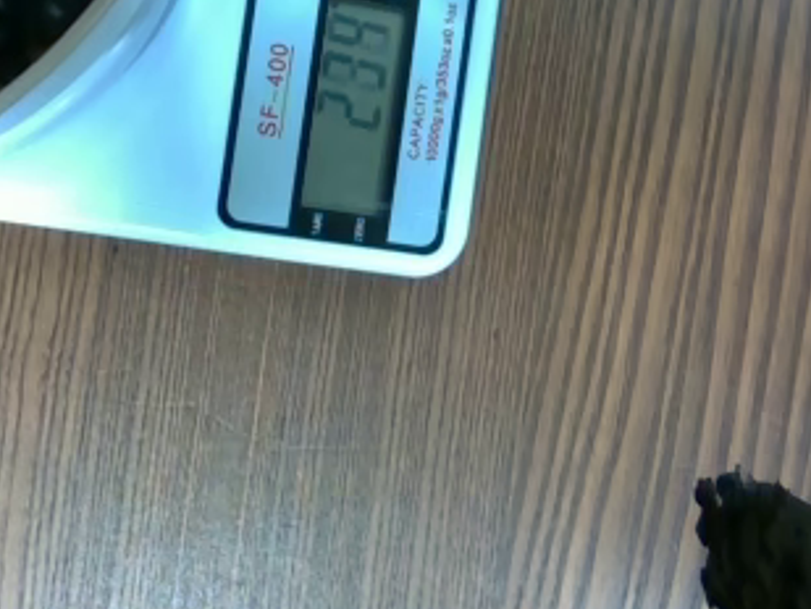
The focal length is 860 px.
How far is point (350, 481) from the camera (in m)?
0.22
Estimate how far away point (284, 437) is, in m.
0.22
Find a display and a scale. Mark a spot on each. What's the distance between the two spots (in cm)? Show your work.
Display: pixel (347, 156), depth ≈ 20.5 cm
Scale: pixel (284, 129), depth ≈ 20.2 cm
Gap across the image ≈ 1.6 cm
Depth gap = 20.5 - 20.2 = 0.3 cm
Total distance = √(gap across the image² + depth gap²) = √(1.6² + 0.3²) = 1.6 cm
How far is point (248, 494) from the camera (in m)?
0.22
